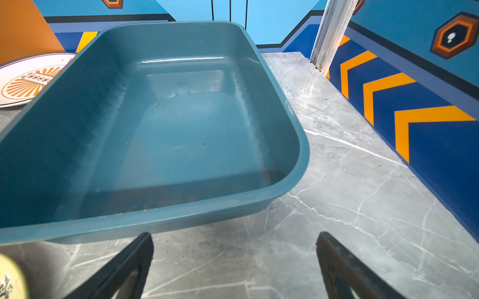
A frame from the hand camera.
How far is the dark teal plastic bin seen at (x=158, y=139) beyond where the jaws currently end, along the gripper axis?
a: 25.5 cm b: 14.3 cm
Answer:
b: 14.3 cm
For alignment with the dark teal plastic bin, is a left correction of the hand required?
a: Yes b: No
Answer:
a: Yes
